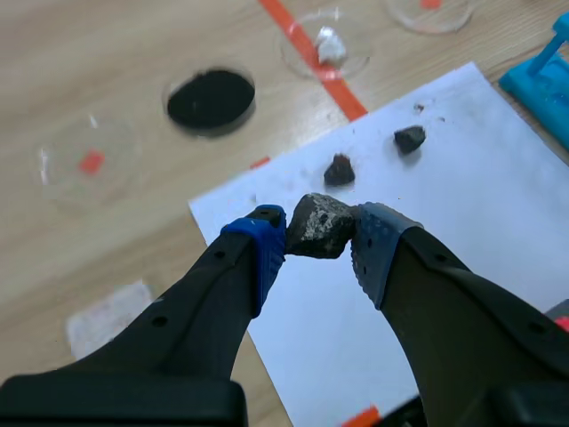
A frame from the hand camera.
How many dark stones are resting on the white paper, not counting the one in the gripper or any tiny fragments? Two
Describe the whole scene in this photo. A dark two-fingered gripper with blue tips is holding a rough grey stone above a sheet of white paper on a light wood surface. More dark stones rest on the paper, and clear round dishes, a black disc and a small pale square lie around it. Strips of orange-red tape mark the surface, and a bright blue object sits at the upper right.
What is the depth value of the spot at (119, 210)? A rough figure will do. About 29cm from the camera.
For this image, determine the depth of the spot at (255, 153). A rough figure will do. Roughly 31cm.
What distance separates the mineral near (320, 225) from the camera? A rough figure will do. Roughly 12cm.
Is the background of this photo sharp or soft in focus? The background looks somewhat soft and blurry.
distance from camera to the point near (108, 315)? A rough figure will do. Depth: 25cm.
